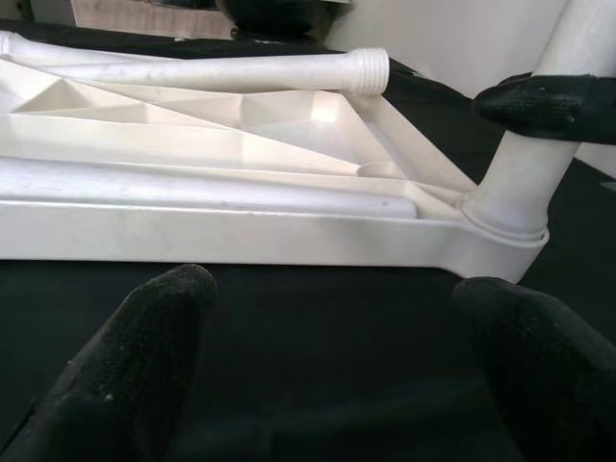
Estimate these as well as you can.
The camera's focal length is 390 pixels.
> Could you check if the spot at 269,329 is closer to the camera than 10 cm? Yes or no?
No
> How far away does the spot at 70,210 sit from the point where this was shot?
Approximately 19.8 cm
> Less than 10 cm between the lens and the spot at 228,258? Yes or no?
No
